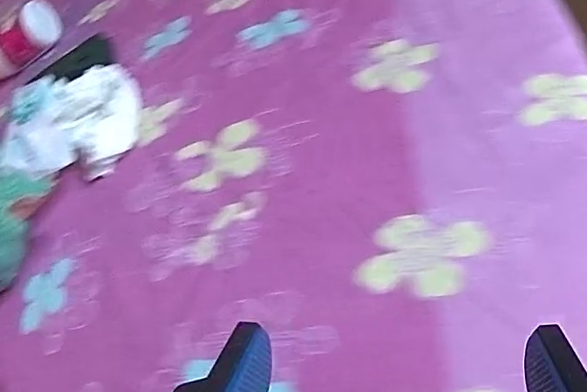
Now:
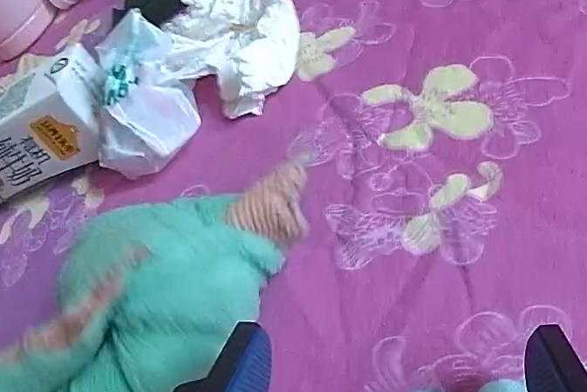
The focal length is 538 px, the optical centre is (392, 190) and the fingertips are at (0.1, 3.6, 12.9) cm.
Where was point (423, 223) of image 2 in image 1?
[206, 242]
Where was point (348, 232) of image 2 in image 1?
[157, 255]
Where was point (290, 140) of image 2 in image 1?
[126, 192]
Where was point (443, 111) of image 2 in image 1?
[231, 157]
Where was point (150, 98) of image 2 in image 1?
[32, 171]
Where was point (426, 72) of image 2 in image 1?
[223, 129]
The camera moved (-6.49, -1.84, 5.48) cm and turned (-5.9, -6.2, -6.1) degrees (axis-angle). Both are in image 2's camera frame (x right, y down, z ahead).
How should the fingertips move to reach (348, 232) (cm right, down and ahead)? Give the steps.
Match in image 1: (157, 255)
Lens distortion: too large to triangulate
Depth by eye ≈ 17.5 cm
Right of the camera = (x - centre x) × depth / focal length = (348 - 392) × 17.5 / 538 = -1.4 cm
Down from the camera = (y - centre y) × depth / focal length = (232 - 190) × 17.5 / 538 = 1.4 cm
From the fingertips = (right, down, depth) - fingertips = (-1.4, 1.4, 17.5) - (0.1, 3.6, 12.9) = (-1.5, -2.2, 4.6) cm
Is that point where the fingertips would close? no
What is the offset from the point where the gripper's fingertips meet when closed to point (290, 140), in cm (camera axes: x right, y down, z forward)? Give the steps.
Match in image 1: (126, 192)
Lens distortion: too large to triangulate
Depth by eye ≈ 20.6 cm
Right of the camera = (x - centre x) × depth / focal length = (290 - 392) × 20.6 / 538 = -3.9 cm
Down from the camera = (y - centre y) × depth / focal length = (140 - 190) × 20.6 / 538 = -1.9 cm
From the fingertips = (right, down, depth) - fingertips = (-3.9, -1.9, 20.6) - (0.1, 3.6, 12.9) = (-4.0, -5.5, 7.7) cm
Is that point where the fingertips would close? no
